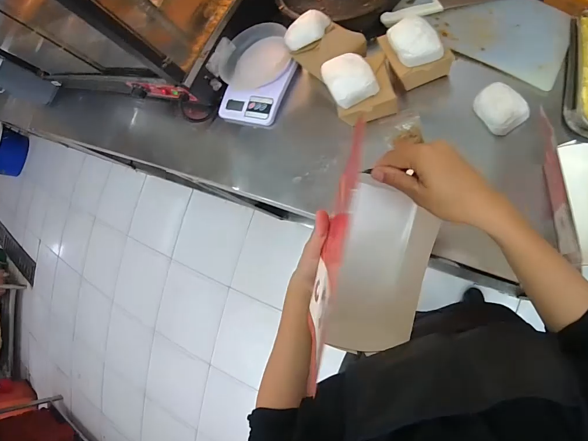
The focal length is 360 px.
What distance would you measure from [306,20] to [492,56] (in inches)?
13.86

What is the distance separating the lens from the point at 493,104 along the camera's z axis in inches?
19.51

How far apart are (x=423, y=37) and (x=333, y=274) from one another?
1.289ft

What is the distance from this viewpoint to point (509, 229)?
0.28m

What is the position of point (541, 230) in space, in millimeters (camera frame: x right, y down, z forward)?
(436, 10, 529)

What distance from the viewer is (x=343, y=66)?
1.748 ft

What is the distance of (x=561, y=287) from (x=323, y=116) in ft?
1.74

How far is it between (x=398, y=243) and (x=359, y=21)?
1.577 feet

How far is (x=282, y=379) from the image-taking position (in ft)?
1.39

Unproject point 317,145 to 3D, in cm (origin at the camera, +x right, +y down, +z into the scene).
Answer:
(4.1, -14.1, 67.0)

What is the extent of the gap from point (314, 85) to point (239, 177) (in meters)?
0.24

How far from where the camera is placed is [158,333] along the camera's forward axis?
1841 mm

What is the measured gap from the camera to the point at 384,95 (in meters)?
0.55

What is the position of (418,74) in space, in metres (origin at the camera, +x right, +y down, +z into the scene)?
(0.199, -0.257, 0.556)

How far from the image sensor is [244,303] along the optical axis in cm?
161.9

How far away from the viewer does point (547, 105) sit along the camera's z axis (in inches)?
19.74

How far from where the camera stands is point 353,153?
0.63 metres

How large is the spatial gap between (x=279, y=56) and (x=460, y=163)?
1.657ft
